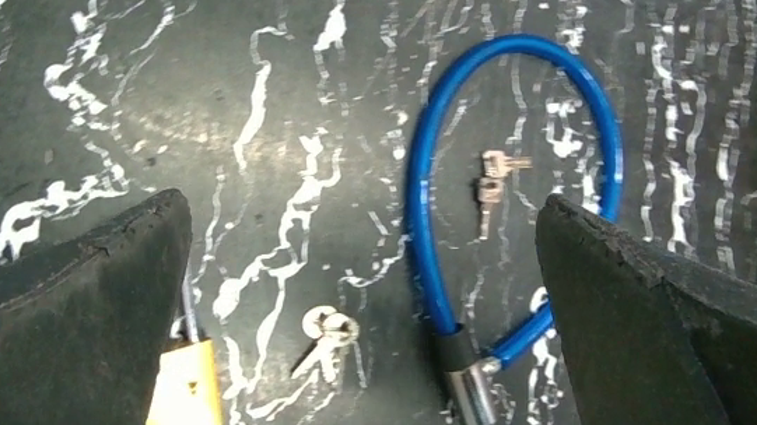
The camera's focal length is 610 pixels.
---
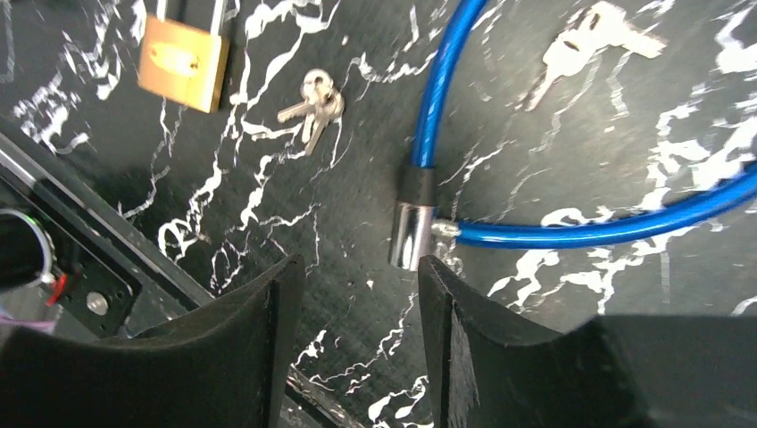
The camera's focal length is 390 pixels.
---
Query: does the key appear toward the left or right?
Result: right
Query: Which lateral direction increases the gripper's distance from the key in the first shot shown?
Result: left
